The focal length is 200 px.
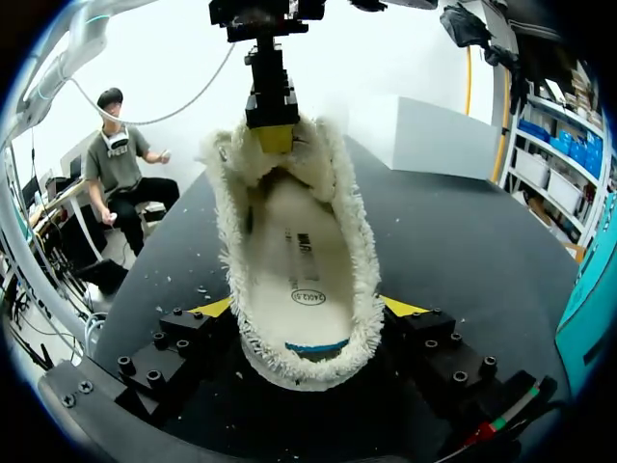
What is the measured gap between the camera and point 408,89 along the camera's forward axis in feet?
3.906

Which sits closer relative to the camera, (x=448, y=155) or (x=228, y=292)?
(x=228, y=292)

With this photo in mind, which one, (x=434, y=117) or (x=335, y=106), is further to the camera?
(x=335, y=106)

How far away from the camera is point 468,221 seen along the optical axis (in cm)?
20.9

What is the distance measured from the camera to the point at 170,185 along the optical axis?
1065 millimetres

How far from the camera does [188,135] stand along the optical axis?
129.0 cm

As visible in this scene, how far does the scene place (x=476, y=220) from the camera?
21.1 cm

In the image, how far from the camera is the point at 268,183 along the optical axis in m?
0.143

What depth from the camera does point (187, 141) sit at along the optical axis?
131.6cm

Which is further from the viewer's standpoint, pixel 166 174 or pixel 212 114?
pixel 166 174

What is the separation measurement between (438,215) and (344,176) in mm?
182

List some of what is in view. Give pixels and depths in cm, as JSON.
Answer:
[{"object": "fleecy tongue", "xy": [281, 157], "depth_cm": 12.6}, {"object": "insole", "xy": [290, 271], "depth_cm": 11.2}]

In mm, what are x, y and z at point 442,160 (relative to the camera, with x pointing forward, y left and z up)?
(336, -272, 141)

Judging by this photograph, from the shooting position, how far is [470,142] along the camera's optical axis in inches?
12.06

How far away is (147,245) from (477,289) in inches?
13.13

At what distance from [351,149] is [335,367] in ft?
1.594

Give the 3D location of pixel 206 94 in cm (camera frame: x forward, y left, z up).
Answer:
(113.4, 77.5, 101.4)
